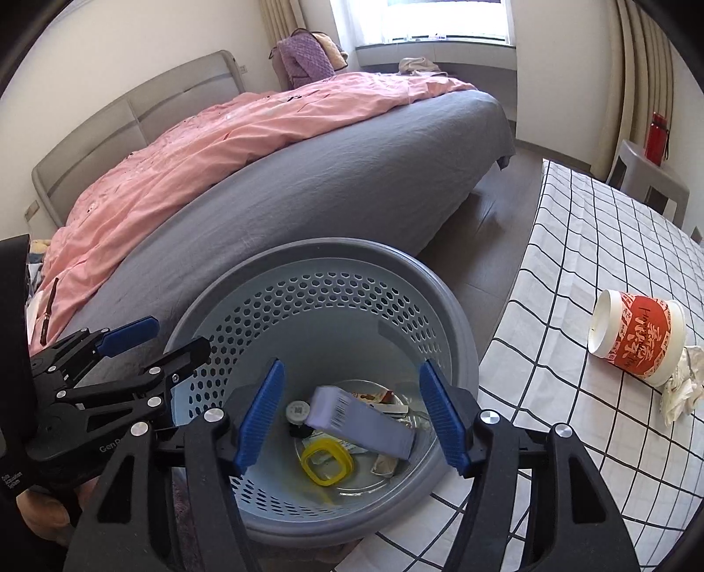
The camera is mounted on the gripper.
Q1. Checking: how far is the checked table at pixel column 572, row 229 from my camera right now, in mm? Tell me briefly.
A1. 239 mm from the camera.

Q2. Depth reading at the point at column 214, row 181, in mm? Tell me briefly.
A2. 384 mm from the camera.

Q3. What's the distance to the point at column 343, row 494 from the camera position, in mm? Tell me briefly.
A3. It's about 308 mm away.

